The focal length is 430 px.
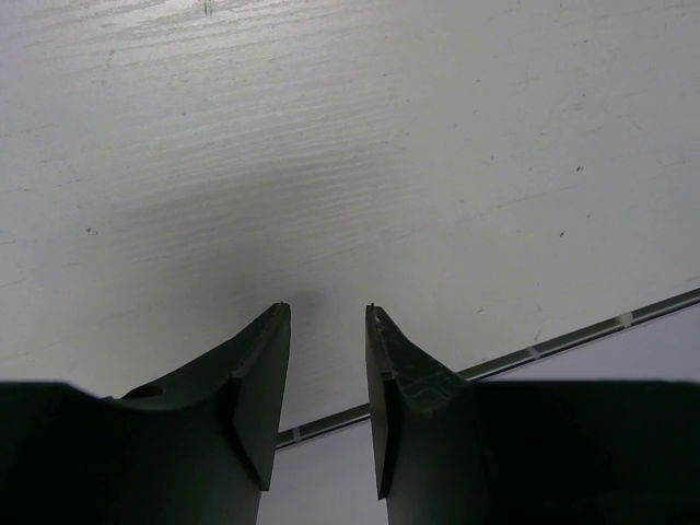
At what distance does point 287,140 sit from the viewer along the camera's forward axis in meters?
0.180

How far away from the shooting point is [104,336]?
192 millimetres

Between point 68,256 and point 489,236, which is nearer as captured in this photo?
point 68,256

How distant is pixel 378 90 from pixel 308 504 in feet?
0.768

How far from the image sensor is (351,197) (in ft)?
0.642

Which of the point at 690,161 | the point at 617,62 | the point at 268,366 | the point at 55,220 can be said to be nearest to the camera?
the point at 268,366

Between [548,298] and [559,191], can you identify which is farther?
[548,298]

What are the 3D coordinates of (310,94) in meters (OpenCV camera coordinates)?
(-0.013, -0.071, 0.176)

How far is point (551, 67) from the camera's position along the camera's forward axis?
0.642 ft

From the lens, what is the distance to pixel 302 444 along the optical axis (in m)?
0.238

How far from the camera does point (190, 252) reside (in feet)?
0.616

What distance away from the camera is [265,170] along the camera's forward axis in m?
0.182

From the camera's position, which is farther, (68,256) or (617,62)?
(617,62)

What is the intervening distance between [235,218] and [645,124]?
212 millimetres

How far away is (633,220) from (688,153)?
0.044 meters

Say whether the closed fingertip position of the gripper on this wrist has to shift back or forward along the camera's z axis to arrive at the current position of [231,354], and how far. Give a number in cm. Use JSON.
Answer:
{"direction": "back", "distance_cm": 5.2}

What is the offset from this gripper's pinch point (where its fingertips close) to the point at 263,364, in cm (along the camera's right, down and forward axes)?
(-1.5, 0.9, -3.9)

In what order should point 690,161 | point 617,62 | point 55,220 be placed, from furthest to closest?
point 690,161 → point 617,62 → point 55,220

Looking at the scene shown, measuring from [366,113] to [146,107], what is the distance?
0.088 m

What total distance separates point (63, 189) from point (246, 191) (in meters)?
0.070

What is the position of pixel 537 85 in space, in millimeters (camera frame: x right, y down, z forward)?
(91, -84, 197)

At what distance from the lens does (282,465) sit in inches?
9.51

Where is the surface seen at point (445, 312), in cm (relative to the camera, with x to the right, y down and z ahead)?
(5.6, 2.5, 23.2)

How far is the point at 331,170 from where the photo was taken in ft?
0.621

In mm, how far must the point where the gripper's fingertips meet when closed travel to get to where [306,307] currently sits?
63

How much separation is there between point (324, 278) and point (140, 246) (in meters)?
0.083

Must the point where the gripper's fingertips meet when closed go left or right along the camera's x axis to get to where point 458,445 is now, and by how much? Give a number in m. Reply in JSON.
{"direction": "right", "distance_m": 0.018}
